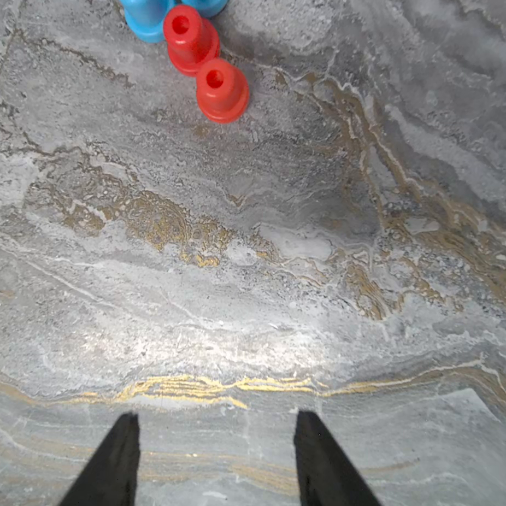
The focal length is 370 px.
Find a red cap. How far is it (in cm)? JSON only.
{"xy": [190, 36], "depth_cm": 16.1}
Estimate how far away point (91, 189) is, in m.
0.208
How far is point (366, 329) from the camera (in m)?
0.195
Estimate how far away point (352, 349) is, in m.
0.197
